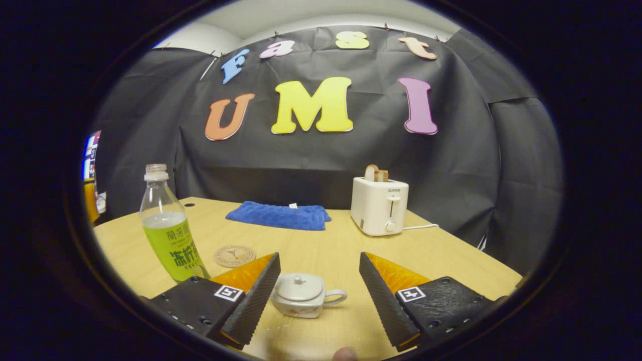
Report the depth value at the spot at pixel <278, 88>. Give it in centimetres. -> Close to 65.2 centimetres.
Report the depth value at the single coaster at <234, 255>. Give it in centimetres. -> Close to 27.7 centimetres.
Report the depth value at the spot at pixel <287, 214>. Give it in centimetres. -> Close to 55.3 centimetres.
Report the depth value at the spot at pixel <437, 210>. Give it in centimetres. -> Close to 59.5 centimetres.
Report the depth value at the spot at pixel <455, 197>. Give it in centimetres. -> Close to 54.5 centimetres.
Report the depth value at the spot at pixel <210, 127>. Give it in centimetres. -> Close to 75.3 centimetres.
